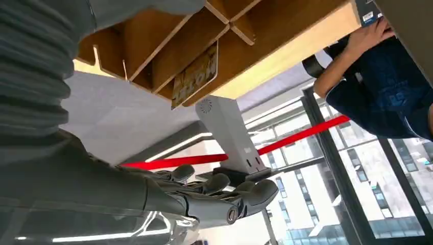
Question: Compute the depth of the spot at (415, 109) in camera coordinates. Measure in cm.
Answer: 66.5cm or so.

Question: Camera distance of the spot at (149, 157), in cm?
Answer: I'd say 284.0cm.

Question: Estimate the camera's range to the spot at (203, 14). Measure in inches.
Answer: It's roughly 6.8in from the lens.

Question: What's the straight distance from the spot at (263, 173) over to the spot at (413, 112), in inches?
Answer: About 28.9in apart.

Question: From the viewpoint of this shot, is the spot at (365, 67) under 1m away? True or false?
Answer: true

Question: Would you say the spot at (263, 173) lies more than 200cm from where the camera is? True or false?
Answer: false

